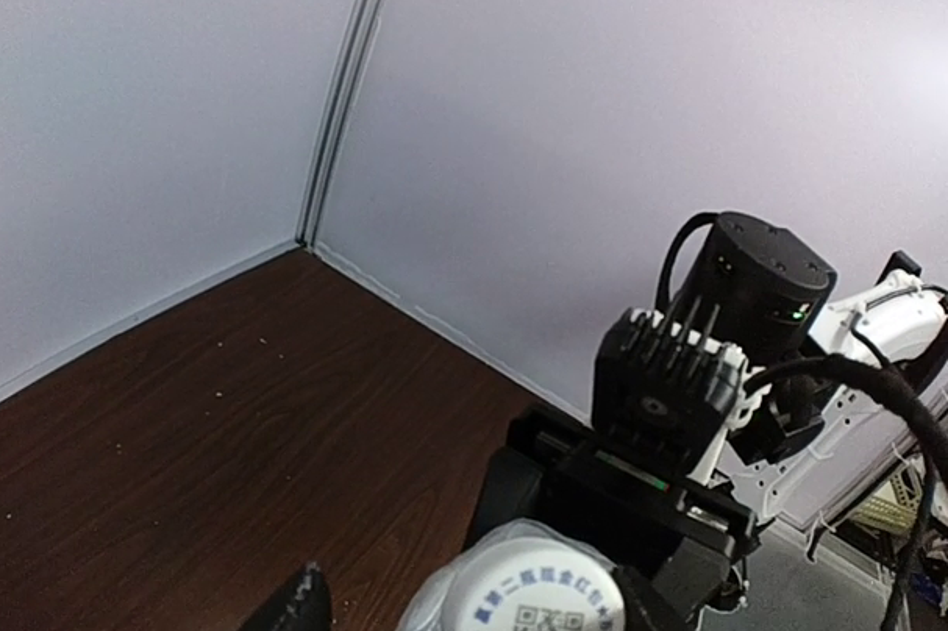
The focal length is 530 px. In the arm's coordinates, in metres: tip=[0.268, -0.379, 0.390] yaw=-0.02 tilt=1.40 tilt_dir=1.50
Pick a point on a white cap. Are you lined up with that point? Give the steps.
White cap: at (533, 603)
Where the gripper would land, going straight down: (467, 594)
Offset right in the image ≈ 0.002 m
Offset up in the image ≈ -0.012 m
Image right, in the arm's axes = (cos(yaw), sin(yaw)) = (cos(-0.02), sin(-0.02)) = (1.000, -0.020)
Image up, in the arm's axes = (-sin(yaw), cos(yaw)) = (0.020, 1.000)
Move = offset right · image right + offset up · image up = 0.002 · (1.000, -0.020) + (-0.012) · (0.020, 1.000) = (0.002, -0.012) m
Goal = tip + move = (0.268, -0.379) + (0.002, -0.012) = (0.270, -0.391) m
Length of the move = √(0.002² + (-0.012)²) = 0.012 m
Lined up (within 0.02 m)? 0.012 < 0.02, so yes
